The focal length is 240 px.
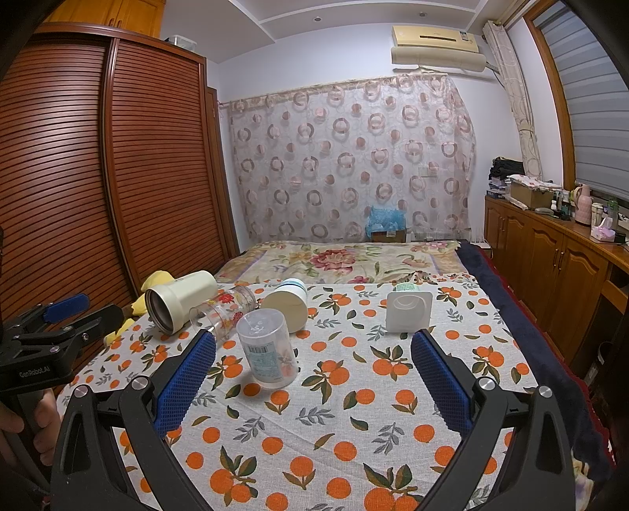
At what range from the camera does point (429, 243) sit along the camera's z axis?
1.416 m

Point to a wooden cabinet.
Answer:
(550, 267)

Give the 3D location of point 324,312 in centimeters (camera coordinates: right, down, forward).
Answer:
(1.7, 7.9, 39.2)

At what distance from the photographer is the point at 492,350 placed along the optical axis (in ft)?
0.784

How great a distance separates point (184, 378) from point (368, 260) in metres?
1.257

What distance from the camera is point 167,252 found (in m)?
1.019

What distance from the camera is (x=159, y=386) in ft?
0.211

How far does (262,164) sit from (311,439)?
2.346 meters

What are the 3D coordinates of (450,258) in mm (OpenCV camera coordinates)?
(744, -33, 1169)

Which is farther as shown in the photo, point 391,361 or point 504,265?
point 504,265

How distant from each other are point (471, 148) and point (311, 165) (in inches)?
58.65

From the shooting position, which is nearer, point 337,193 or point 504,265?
point 504,265

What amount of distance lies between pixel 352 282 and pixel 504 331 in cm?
82.8

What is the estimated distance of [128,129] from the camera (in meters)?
0.685

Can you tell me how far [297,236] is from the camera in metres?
2.383

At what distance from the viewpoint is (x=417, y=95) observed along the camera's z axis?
5.203 feet

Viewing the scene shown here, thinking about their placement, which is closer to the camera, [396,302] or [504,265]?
[396,302]

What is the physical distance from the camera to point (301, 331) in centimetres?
35.3
